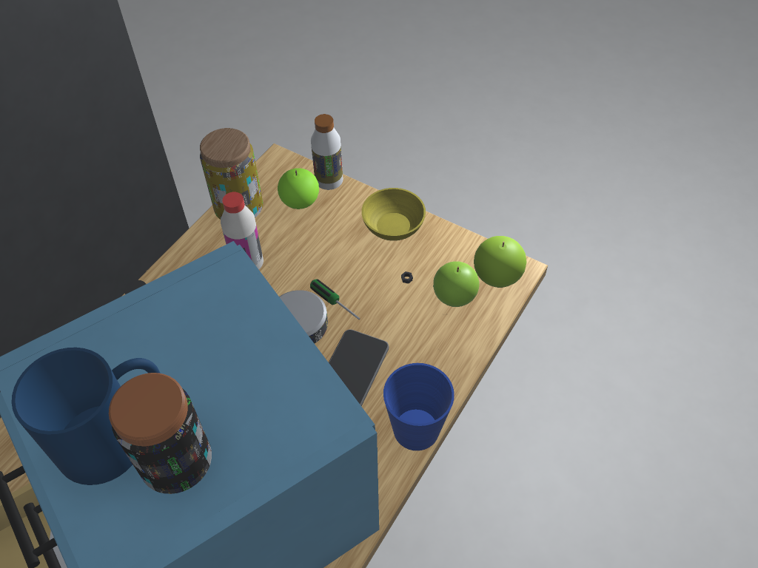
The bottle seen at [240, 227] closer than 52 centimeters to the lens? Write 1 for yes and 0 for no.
0
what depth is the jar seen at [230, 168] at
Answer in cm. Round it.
118 centimeters
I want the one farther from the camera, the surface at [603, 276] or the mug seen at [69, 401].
the surface at [603, 276]
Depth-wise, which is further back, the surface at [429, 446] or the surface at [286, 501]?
the surface at [429, 446]
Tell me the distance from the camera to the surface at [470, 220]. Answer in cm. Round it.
234 centimeters
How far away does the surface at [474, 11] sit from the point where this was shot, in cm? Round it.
297 centimeters
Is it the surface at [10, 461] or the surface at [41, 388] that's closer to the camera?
the surface at [41, 388]
